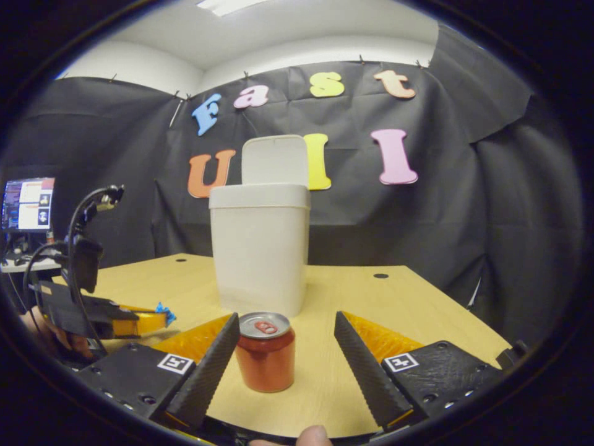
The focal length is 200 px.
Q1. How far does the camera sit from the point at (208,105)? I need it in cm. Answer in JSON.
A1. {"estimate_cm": 103.3}

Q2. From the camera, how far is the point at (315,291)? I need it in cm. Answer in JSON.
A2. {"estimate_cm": 51.3}

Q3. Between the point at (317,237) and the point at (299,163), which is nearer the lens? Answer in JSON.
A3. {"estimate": "point at (299,163)"}

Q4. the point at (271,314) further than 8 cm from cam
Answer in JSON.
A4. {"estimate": true}

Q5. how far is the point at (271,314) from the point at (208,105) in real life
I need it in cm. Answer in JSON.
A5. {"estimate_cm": 146.9}

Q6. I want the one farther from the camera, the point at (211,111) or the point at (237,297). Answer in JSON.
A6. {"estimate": "point at (211,111)"}

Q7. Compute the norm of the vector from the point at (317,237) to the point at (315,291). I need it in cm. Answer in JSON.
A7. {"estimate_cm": 33.4}

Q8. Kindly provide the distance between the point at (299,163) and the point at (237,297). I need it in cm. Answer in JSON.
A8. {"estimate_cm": 41.4}

